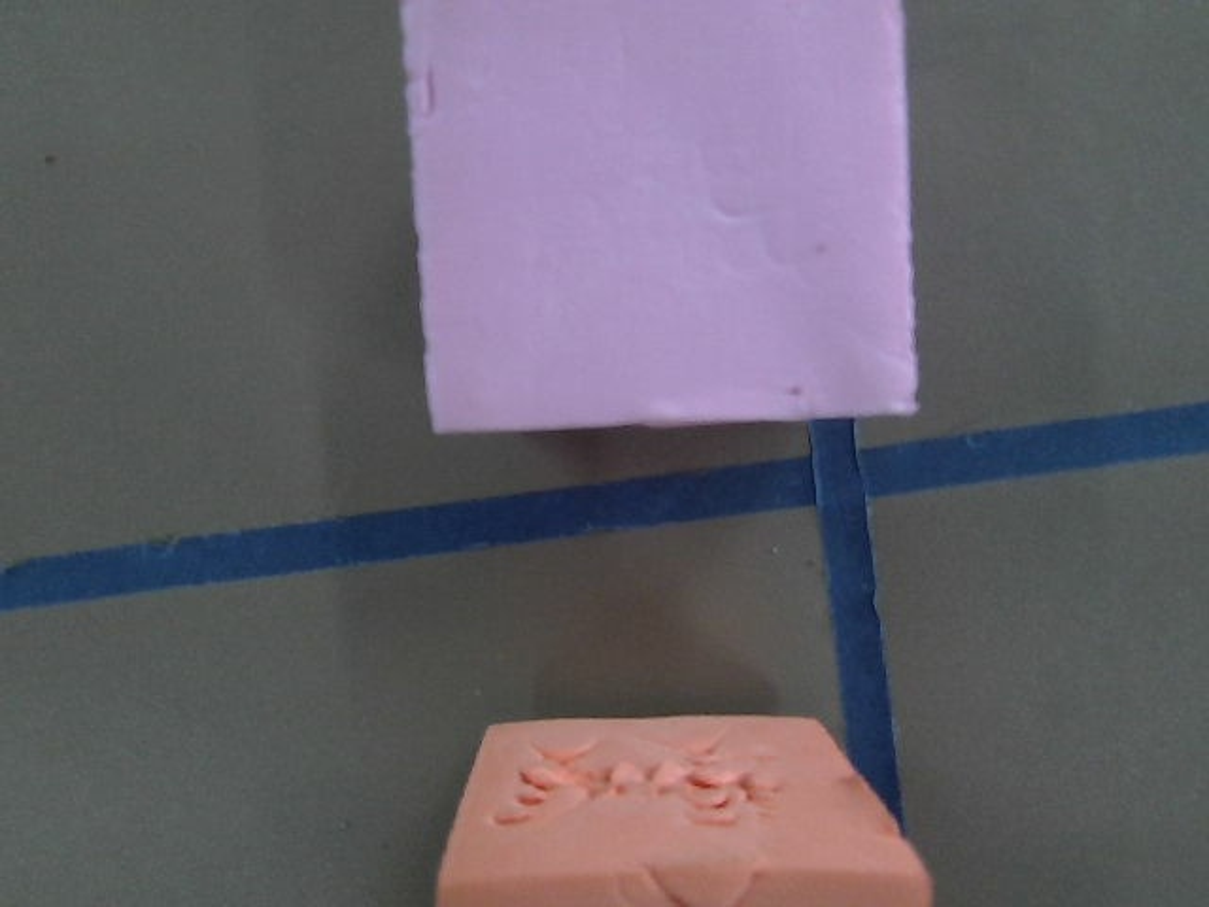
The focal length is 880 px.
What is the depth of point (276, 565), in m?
0.174
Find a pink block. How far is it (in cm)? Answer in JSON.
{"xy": [662, 210], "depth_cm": 11.2}
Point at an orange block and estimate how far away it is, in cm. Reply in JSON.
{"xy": [681, 832], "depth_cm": 12.2}
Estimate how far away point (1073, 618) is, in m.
0.174
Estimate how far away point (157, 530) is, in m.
0.174
